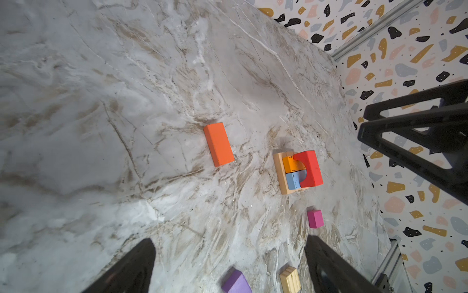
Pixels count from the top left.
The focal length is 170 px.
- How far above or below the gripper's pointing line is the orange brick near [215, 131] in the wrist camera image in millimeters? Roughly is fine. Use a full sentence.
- In gripper coordinates, the vertical delta from the gripper's pointing axis to the orange brick near [215, 131] is 3 millimetres up.
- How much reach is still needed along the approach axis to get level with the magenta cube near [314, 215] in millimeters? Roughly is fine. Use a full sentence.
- Moving straight along its axis, the tool tip reaches the level of the magenta cube near [314, 215] after 188 millimetres.
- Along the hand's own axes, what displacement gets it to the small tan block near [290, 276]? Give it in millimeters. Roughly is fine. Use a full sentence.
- The TCP reaches the small tan block near [290, 276] after a tool-frame translation of 96 millimetres to the right, 198 millimetres down and 94 millimetres forward.
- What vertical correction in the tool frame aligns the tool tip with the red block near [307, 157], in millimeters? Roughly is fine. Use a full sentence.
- For the arm to point straight at the red block near [307, 157], its up/down shift in the tool frame is 51 millimetres down.
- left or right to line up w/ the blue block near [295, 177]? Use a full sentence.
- To line up with the blue block near [295, 177], the gripper must shift right.
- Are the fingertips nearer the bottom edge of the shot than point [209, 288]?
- No.
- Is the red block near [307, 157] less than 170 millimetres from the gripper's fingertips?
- no
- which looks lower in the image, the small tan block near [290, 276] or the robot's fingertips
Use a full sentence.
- The small tan block near [290, 276] is lower in the image.
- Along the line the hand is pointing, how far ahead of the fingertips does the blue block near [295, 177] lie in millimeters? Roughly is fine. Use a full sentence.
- For the fingertips to be even with the blue block near [295, 177], the arm must advance 194 millimetres.
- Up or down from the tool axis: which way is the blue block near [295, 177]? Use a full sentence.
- To aim directly at the blue block near [295, 177], the end effector must shift, in its own frame, down.
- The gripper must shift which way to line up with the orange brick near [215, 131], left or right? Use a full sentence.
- To reach the orange brick near [215, 131], the hand has to go left.
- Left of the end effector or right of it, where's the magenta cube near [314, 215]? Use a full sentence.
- The lateral correction needed for the magenta cube near [314, 215] is to the right.
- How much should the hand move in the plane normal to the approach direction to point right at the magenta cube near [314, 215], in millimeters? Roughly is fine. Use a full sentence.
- The in-plane displacement from the gripper axis to the magenta cube near [314, 215] amounts to 173 millimetres to the right and 171 millimetres down.
